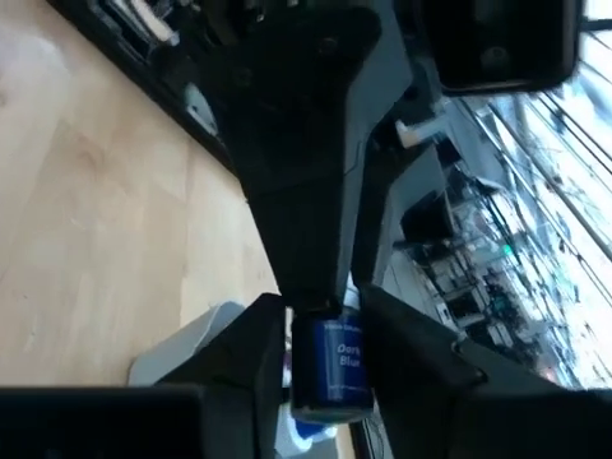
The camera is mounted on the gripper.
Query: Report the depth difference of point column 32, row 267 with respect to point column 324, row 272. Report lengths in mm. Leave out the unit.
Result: 141
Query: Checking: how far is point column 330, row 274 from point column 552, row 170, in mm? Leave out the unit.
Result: 4960
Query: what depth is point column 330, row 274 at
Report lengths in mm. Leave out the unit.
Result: 96
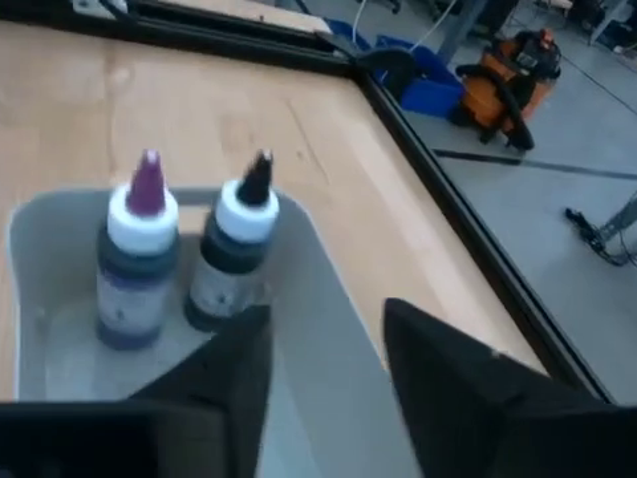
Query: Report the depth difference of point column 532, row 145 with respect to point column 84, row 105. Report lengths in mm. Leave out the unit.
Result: 2397
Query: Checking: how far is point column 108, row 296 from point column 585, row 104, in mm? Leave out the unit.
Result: 4622
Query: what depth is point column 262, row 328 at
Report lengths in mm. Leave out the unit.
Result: 86
